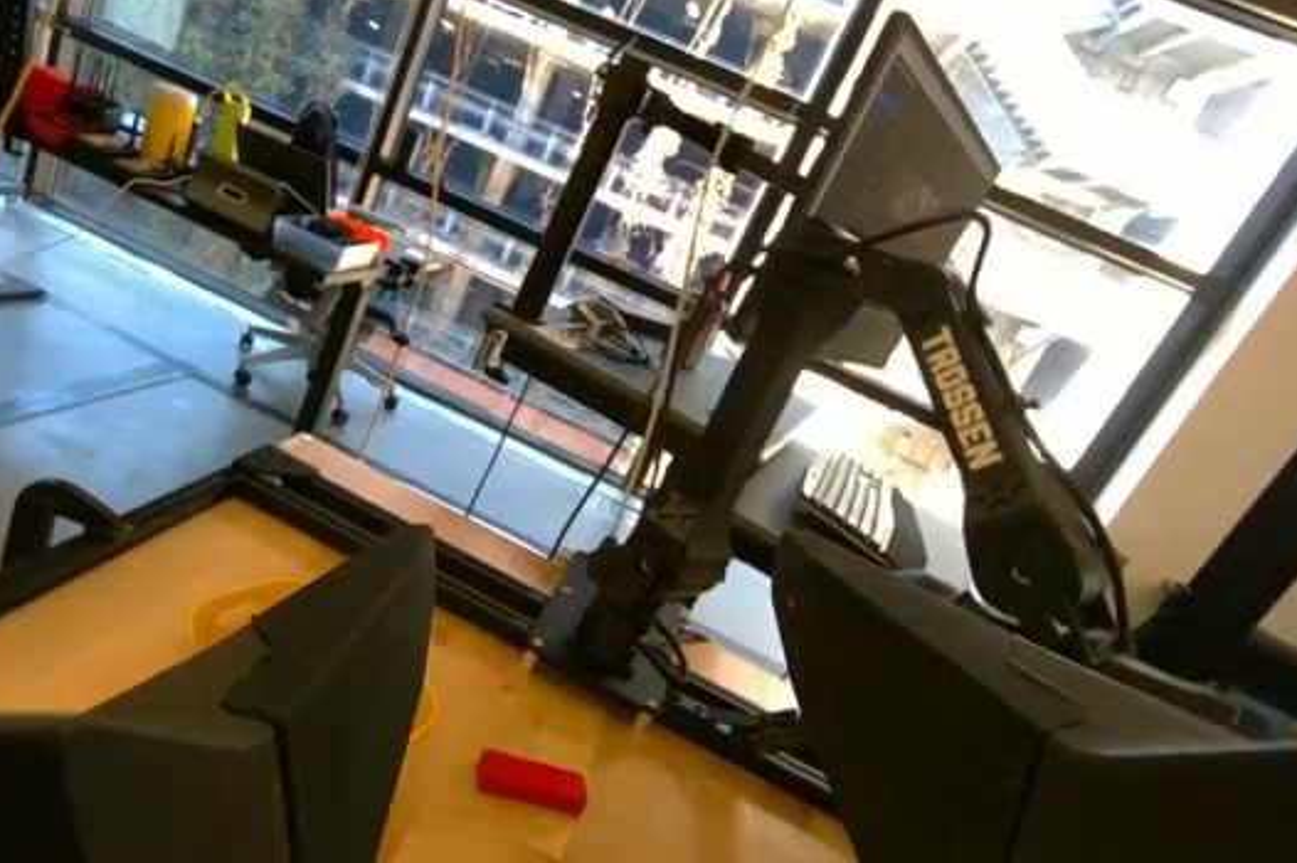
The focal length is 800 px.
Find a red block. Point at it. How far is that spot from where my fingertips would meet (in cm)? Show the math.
Where the fingertips would meet: at (609, 566), depth ~ 11.0 cm
Red block: at (541, 785), depth ~ 53.6 cm
Forward = object depth - fingertip depth = 53.6 - 11.0 = 42.6 cm
Right of the fingertips ~ -0.6 cm
Down from the fingertips ~ 22.3 cm
Total distance = sqrt(forward**2 + right**2 + down**2) = sqrt(42.6**2 + (-0.6)**2 + 22.3**2) = 48.1 cm
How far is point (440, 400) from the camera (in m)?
3.48
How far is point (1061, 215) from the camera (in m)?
2.93
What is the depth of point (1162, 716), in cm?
6.1
